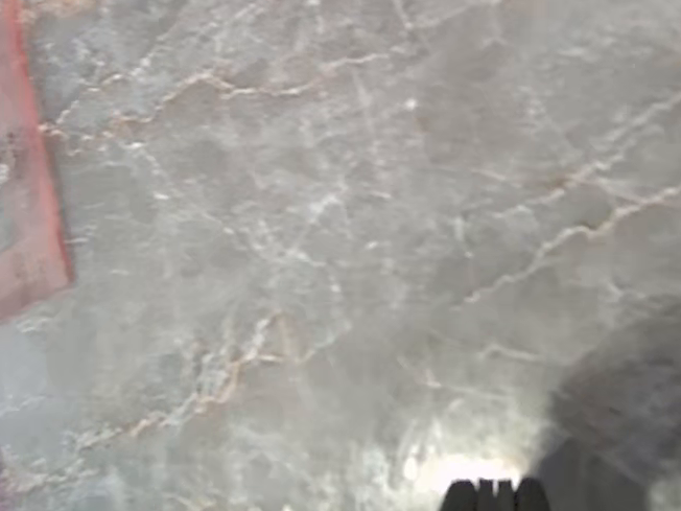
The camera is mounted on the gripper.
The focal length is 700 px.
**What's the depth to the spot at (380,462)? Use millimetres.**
126mm

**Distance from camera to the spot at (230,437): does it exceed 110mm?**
yes

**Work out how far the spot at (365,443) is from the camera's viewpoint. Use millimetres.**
128mm

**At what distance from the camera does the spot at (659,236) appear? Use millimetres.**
88mm

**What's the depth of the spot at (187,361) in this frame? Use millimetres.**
158mm

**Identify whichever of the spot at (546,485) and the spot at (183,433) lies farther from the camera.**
the spot at (183,433)

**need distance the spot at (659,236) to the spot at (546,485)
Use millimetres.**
39mm

